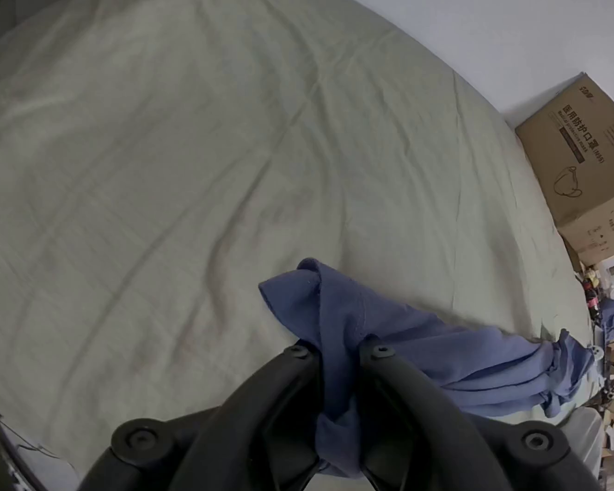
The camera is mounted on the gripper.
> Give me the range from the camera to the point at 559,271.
Roughly 491 mm from the viewpoint.
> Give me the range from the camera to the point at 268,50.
Roughly 298 mm from the viewpoint.
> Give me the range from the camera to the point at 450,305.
Roughly 262 mm from the viewpoint.
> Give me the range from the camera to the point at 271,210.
Roughly 215 mm from the viewpoint.
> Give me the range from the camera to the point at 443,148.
Roughly 392 mm from the viewpoint.
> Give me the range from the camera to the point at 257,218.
Roughly 208 mm from the viewpoint.
